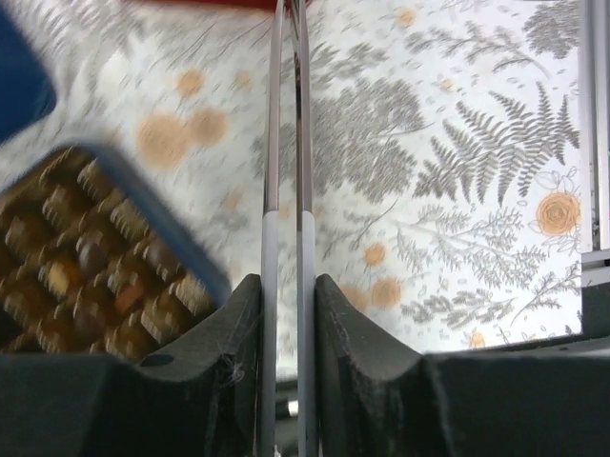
Query: Compare the depth of the spot at pixel 133,343 and the spot at pixel 470,323; which is closer to the camera? Use a full sentence.
Result: Comparing the spot at pixel 133,343 and the spot at pixel 470,323, the smaller distance from the camera belongs to the spot at pixel 133,343.
Query: Is the spot at pixel 211,121 less than 10 cm away from where the picture was taken?
Result: no
Query: Camera-to-spot at pixel 335,170 range? Answer in cm. Use a full sentence.
Result: The spot at pixel 335,170 lies at roughly 36.6 cm from the camera.
Query: Tell me the distance from the viewpoint to the spot at pixel 131,19. Answer in cm. Use a full sentence.
Result: In camera coordinates, the spot at pixel 131,19 has a depth of 33.4 cm.
Query: I want to know how far the spot at pixel 44,96 is from the camera. Answer in cm. Use a full sentence.
Result: The range from the camera to the spot at pixel 44,96 is 33.7 cm.
